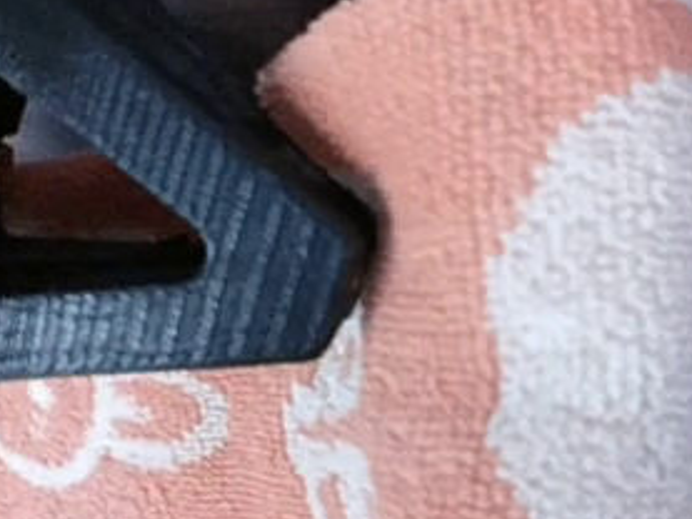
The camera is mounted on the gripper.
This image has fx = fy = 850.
- Can you tell how far the surface at (x=440, y=373) is from the camera?
[A] 0.079 m
[B] 0.054 m
[C] 0.116 m
- A
- Guess how far the surface at (x=400, y=467) is from the lens.
[A] 0.246 m
[B] 0.428 m
[C] 0.142 m
[D] 0.081 m
- D
- The surface at (x=680, y=21) is less than 0.05 m from camera, true?
[A] No
[B] Yes
- A
- I need the actual distance from the surface at (x=680, y=21) to the surface at (x=410, y=380), not the on-screen one.
[A] 0.015 m
[B] 0.043 m
[C] 0.030 m
[D] 0.021 m
- B
- Tell me the distance between the surface at (x=440, y=373) and the surface at (x=430, y=320).
- 0.005 m
